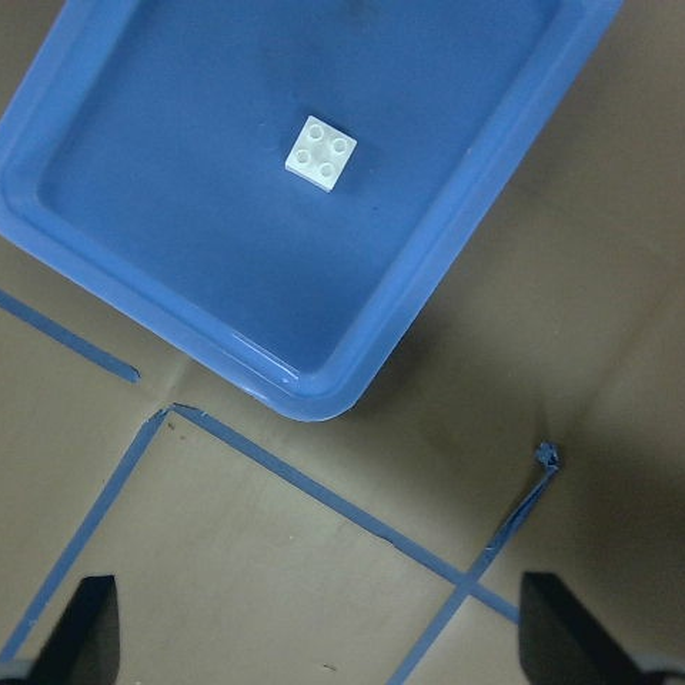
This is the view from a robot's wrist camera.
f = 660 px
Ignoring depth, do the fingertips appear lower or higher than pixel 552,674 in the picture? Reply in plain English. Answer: The fingertips are higher in the picture.
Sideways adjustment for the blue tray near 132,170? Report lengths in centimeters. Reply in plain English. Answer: To be in line with the blue tray near 132,170, the fingertips should slide 10.2 cm left.
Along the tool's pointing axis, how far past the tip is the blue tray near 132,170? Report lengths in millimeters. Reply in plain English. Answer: The along-axis distance from the fingertips to the blue tray near 132,170 works out to 273 mm.
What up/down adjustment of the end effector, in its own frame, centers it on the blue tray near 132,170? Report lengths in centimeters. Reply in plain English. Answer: The gripper's vertical error to the blue tray near 132,170, expressed in its own frame, is 13.7 cm up.
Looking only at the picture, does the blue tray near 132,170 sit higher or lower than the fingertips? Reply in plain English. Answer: The blue tray near 132,170 is higher in the picture.
